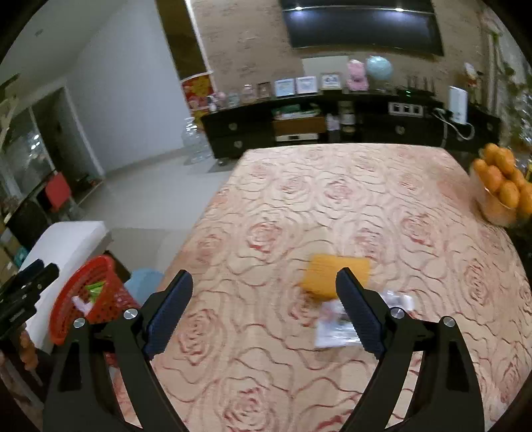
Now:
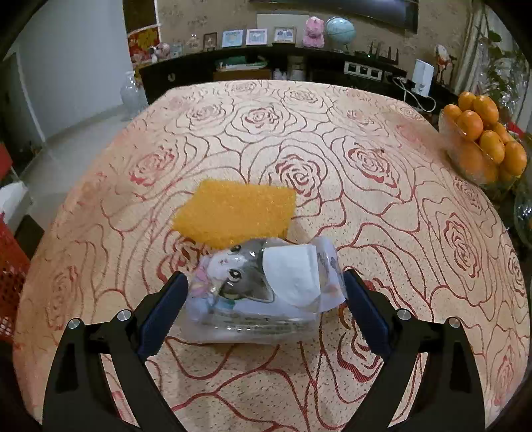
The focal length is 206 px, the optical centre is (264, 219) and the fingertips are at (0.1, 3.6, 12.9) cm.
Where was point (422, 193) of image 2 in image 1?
[452, 247]
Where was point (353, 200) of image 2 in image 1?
[404, 260]
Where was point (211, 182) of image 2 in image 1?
[318, 254]
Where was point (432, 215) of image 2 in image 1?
[456, 263]
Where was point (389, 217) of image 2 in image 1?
[426, 270]
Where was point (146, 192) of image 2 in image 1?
[267, 257]
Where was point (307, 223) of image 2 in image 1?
[376, 279]
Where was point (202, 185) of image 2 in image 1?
[312, 256]
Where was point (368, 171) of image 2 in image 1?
[414, 236]
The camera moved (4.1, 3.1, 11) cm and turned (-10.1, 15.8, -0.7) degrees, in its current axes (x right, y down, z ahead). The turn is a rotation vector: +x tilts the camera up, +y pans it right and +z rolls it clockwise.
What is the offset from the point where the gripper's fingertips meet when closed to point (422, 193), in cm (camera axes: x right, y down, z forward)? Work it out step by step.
In image 1: (452, 247)
Lens distortion: too large to triangulate
Estimated depth ≈ 17.8 cm
Right of the camera ≈ 17.7 cm
Down from the camera ≈ -2.8 cm
Offset = (right, down, depth) - fingertips = (17.7, -2.8, 17.8) - (0.1, 3.6, 12.9) = (17.6, -6.4, 4.9) cm
Between the fingers? no
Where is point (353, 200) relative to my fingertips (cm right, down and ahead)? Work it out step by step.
In image 1: (404, 260)
Lens distortion: too large to triangulate
Estimated depth ≈ 17.2 cm
Right of the camera ≈ 8.1 cm
Down from the camera ≈ -1.7 cm
Offset = (right, down, depth) - fingertips = (8.1, -1.7, 17.2) - (0.1, 3.6, 12.9) = (8.0, -5.3, 4.3) cm
Between the fingers? no
